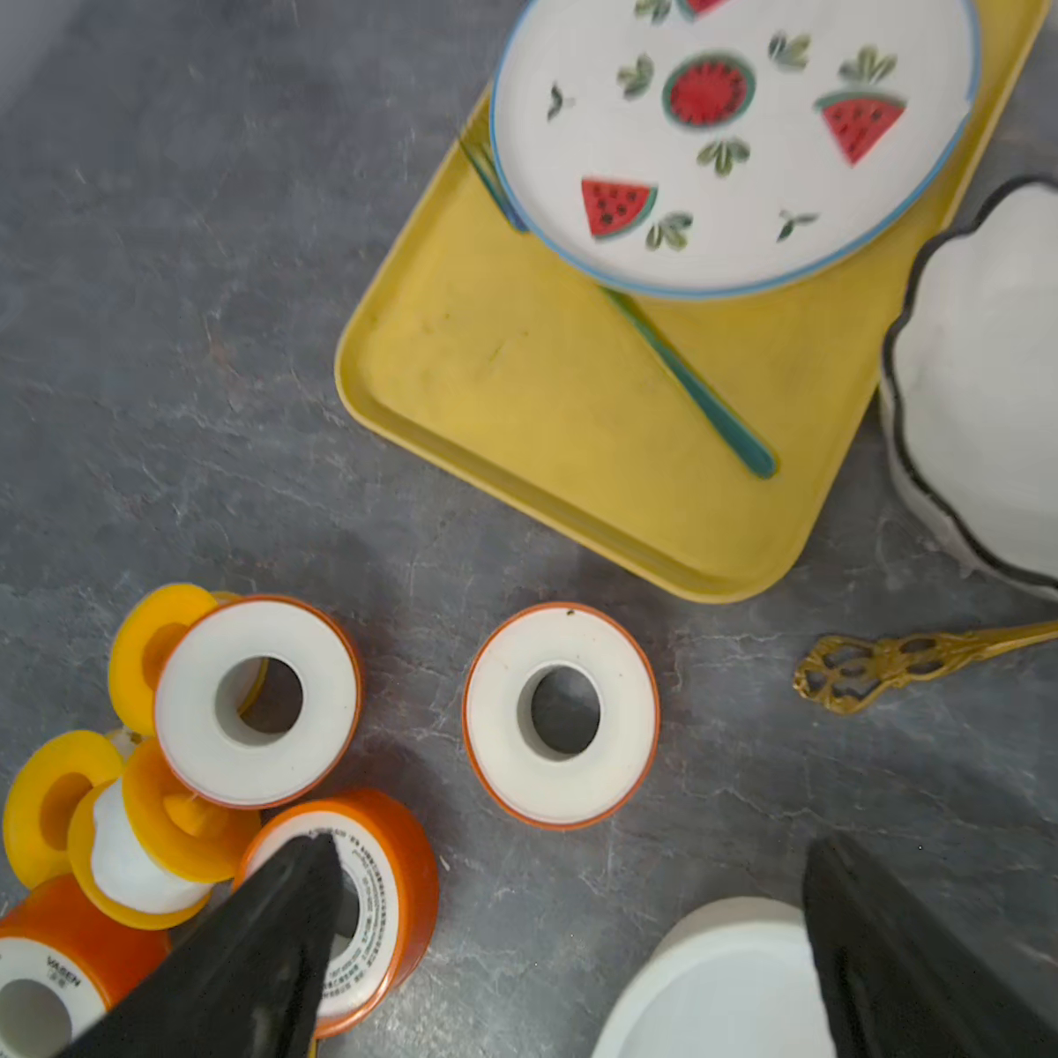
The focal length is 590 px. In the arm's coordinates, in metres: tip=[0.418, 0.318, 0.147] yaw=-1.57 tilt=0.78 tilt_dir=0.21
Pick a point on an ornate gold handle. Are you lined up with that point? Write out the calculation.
Ornate gold handle: at (848, 670)
Going straight down, the gripper lands at: (638, 789)
Offset right in the picture ≈ 0.075 m
Offset up in the picture ≈ 0.037 m
Picture right, in the arm's axes = (cos(yaw), sin(yaw)) = (cos(-1.57), sin(-1.57)) = (0.001, -1.000)
Picture up, in the arm's axes = (-sin(yaw), cos(yaw)) = (1.000, 0.001)
Move = offset right · picture right + offset up · picture up = 0.075 · (0.001, -1.000) + 0.037 · (1.000, 0.001) = (0.037, -0.075) m
Target = tip + move = (0.418, 0.318) + (0.037, -0.075) = (0.455, 0.243) m
Distance to move = √(0.037² + (-0.075)²) = 0.084 m
Lined up (within 0.02 m)? 0.084 ≥ 0.02, so no
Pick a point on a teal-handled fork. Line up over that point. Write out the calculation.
Teal-handled fork: at (755, 453)
Going straight down, the gripper lands at: (638, 789)
Offset right in the picture ≈ 0.048 m
Offset up in the picture ≈ 0.116 m
Picture right, in the arm's axes = (cos(yaw), sin(yaw)) = (cos(-1.57), sin(-1.57)) = (0.001, -1.000)
Picture up, in the arm's axes = (-sin(yaw), cos(yaw)) = (1.000, 0.001)
Move = offset right · picture right + offset up · picture up = 0.048 · (0.001, -1.000) + 0.116 · (1.000, 0.001) = (0.116, -0.048) m
Target = tip + move = (0.418, 0.318) + (0.116, -0.048) = (0.534, 0.270) m
Distance to move = √(0.116² + (-0.048)²) = 0.126 m
Lined up before the move (within 0.02 m)? 0.126 ≥ 0.02, so no
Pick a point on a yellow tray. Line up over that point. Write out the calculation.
Yellow tray: at (495, 368)
Going straight down, the gripper lands at: (638, 789)
Offset right in the picture ≈ -0.063 m
Offset up in the picture ≈ 0.164 m
Picture right, in the arm's axes = (cos(yaw), sin(yaw)) = (cos(-1.57), sin(-1.57)) = (0.001, -1.000)
Picture up, in the arm's axes = (-sin(yaw), cos(yaw)) = (1.000, 0.001)
Move = offset right · picture right + offset up · picture up = -0.063 · (0.001, -1.000) + 0.164 · (1.000, 0.001) = (0.164, 0.063) m
Target = tip + move = (0.418, 0.318) + (0.164, 0.063) = (0.582, 0.381) m
Distance to move = √(0.164² + 0.063²) = 0.176 m
Lined up before the move (within 0.02 m)? 0.176 ≥ 0.02, so no
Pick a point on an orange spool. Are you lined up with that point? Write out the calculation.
Orange spool: at (37, 979)
Going straight down, the gripper lands at: (638, 789)
Offset right in the picture ≈ -0.213 m
Offset up in the picture ≈ -0.063 m
Picture right, in the arm's axes = (cos(yaw), sin(yaw)) = (cos(-1.57), sin(-1.57)) = (0.001, -1.000)
Picture up, in the arm's axes = (-sin(yaw), cos(yaw)) = (1.000, 0.001)
Move = offset right · picture right + offset up · picture up = -0.213 · (0.001, -1.000) + (-0.063) · (1.000, 0.001) = (-0.063, 0.213) m
Target = tip + move = (0.418, 0.318) + (-0.063, 0.213) = (0.355, 0.531) m
Distance to move = √((-0.063)² + 0.213²) = 0.222 m
Lined up (within 0.02 m)? 0.222 ≥ 0.02, so no
